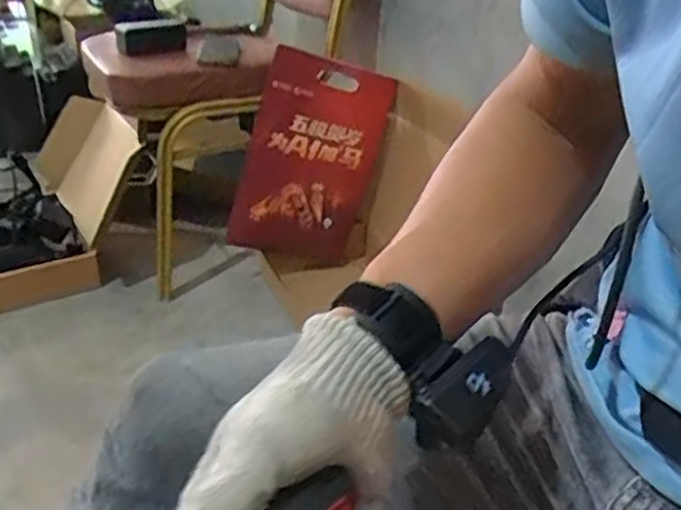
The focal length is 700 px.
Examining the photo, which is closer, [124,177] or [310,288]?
[124,177]

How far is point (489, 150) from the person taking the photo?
16.70 inches

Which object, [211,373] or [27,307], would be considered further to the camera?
[27,307]

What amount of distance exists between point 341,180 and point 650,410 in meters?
1.095

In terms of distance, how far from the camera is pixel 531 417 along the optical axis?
0.458 meters

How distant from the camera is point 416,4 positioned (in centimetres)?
125.3

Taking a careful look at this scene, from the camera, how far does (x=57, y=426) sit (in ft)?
3.484

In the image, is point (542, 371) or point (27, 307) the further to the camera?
point (27, 307)

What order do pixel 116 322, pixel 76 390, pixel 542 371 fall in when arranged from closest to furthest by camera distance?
pixel 542 371, pixel 76 390, pixel 116 322

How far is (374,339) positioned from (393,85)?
1193 mm

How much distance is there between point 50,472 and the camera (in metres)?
1.001

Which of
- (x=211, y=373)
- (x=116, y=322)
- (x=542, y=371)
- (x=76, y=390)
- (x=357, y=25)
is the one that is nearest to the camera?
(x=542, y=371)

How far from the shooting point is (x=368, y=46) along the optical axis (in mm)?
1449

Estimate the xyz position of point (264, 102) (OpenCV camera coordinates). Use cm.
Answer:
(-13.6, -27.5, 126.6)

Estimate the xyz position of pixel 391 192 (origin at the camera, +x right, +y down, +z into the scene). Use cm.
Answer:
(10.9, -13.3, 149.9)

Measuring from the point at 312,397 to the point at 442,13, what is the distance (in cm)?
101.3

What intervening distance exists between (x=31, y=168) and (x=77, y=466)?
563 millimetres

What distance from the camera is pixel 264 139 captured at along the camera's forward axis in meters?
1.290

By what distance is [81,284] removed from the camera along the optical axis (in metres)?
1.375

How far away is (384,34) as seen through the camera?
1471mm

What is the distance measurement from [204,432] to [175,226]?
2.959 ft

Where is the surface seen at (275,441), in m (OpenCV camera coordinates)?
(-0.029, 0.084, 0.315)
